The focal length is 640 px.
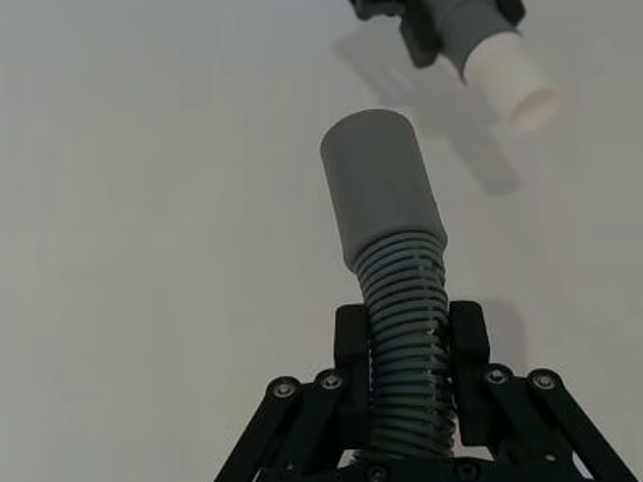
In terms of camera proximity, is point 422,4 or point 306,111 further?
point 306,111

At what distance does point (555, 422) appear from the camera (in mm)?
133

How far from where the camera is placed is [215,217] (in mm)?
299

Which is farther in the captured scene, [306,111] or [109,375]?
[306,111]

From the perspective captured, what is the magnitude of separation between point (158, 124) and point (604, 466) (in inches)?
10.92

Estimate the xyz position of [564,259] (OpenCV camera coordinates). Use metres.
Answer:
(0.110, 0.008, 0.280)

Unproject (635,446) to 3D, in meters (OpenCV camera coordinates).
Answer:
(0.119, 0.078, 0.229)

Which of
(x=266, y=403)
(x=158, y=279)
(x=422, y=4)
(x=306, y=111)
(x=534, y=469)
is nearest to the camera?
(x=534, y=469)

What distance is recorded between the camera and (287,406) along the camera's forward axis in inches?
5.69

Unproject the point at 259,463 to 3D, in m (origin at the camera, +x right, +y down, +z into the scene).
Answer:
(-0.013, 0.046, 0.134)

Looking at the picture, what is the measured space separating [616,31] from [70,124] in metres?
0.31

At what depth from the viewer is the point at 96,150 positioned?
0.33m

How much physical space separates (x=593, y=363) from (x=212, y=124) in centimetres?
21.6

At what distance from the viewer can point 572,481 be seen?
10.7cm

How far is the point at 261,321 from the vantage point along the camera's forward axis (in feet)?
0.87

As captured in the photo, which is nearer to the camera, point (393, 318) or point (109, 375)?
point (393, 318)

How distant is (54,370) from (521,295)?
0.19 m

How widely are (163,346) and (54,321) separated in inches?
1.86

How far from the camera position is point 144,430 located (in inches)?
9.45

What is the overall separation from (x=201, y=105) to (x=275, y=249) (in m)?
0.10

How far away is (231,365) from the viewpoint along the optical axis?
0.26 m

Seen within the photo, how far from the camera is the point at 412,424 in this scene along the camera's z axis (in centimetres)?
14.6

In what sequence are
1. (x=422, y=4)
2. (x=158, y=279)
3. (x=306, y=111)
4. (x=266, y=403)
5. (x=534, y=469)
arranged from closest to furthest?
(x=534, y=469) → (x=266, y=403) → (x=422, y=4) → (x=158, y=279) → (x=306, y=111)
